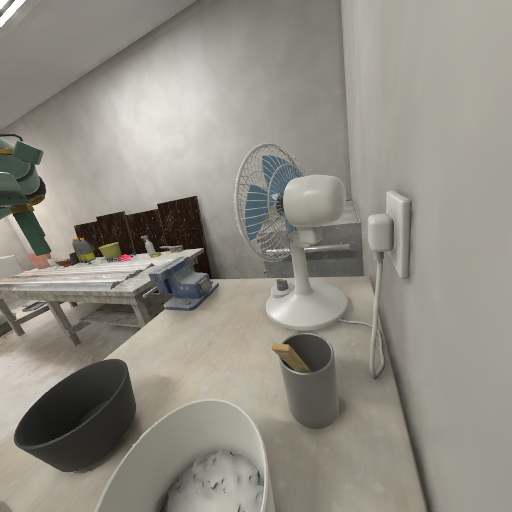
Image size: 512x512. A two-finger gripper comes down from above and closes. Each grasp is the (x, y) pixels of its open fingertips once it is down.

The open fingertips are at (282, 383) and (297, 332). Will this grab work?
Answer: Yes

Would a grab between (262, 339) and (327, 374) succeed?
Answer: No

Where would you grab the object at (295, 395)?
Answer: [[284, 391], [308, 325]]

